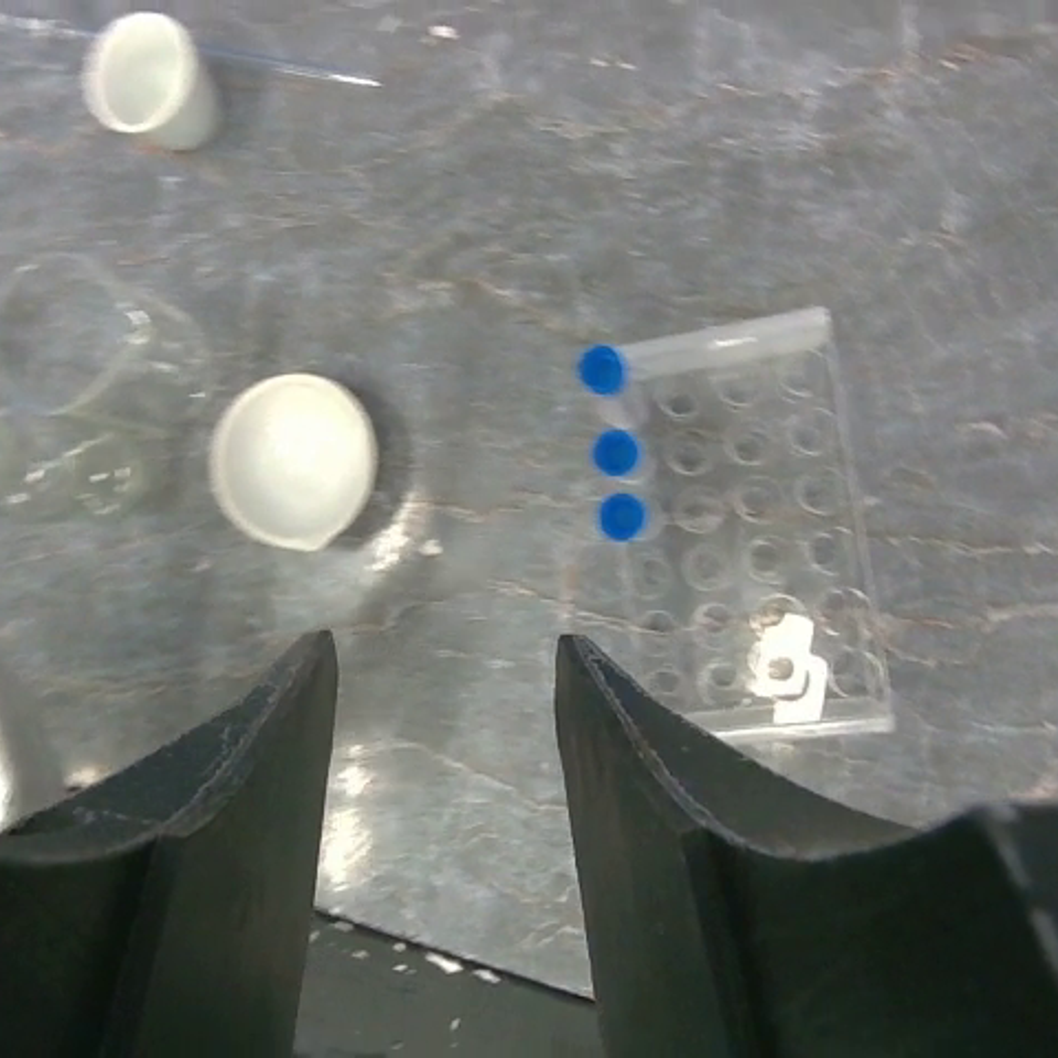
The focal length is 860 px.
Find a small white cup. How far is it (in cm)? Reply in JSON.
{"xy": [148, 87], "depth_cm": 34.3}
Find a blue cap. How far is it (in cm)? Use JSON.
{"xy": [600, 364], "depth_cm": 23.3}
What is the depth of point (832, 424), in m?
0.30
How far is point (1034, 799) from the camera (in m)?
0.28
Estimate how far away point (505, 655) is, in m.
0.32
